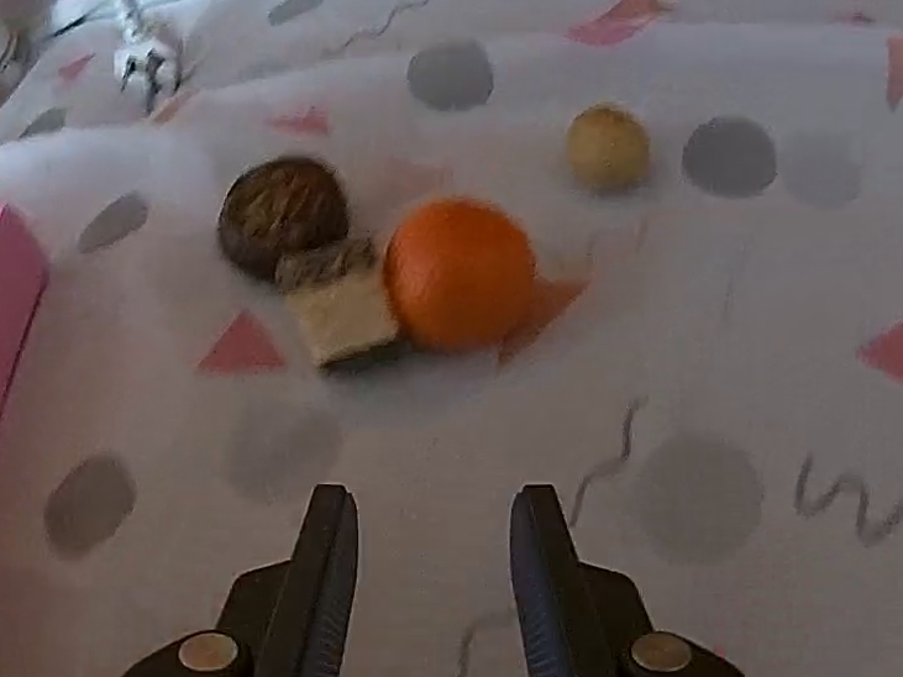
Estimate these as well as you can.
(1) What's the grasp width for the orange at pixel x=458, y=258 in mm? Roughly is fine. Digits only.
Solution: 37
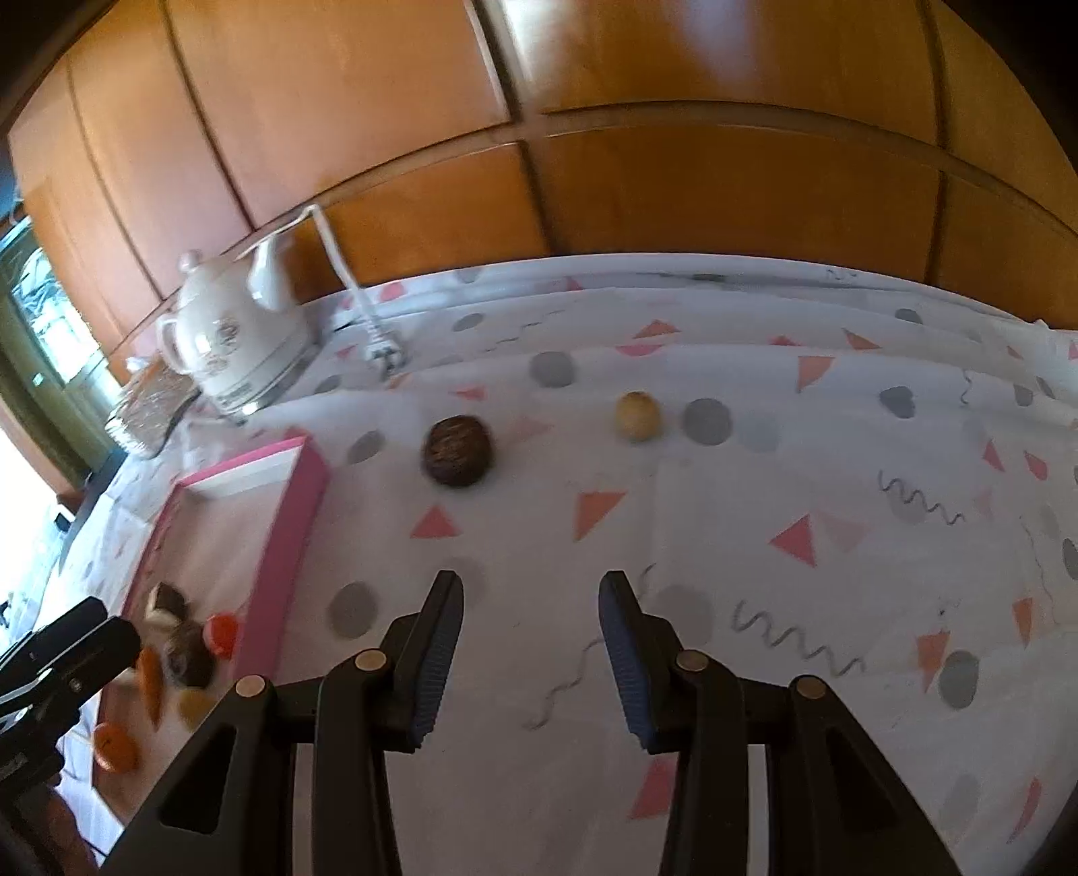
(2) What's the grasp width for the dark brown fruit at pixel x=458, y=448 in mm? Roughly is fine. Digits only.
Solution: 39
